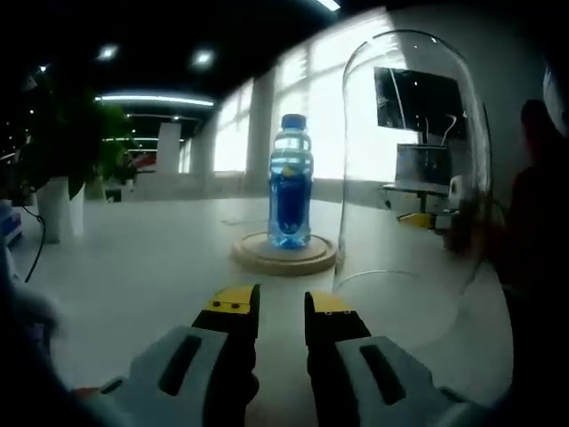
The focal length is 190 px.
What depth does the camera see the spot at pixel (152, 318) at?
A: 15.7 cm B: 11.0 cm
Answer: B: 11.0 cm
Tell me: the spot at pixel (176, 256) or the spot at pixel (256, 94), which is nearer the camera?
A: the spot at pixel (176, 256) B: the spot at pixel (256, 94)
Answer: A: the spot at pixel (176, 256)
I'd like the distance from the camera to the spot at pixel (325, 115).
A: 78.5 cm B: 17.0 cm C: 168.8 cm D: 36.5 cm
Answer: C: 168.8 cm
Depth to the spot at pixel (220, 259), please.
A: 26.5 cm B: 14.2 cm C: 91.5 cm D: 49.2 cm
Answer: A: 26.5 cm
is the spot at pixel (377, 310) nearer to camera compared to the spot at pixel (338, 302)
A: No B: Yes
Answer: A: No
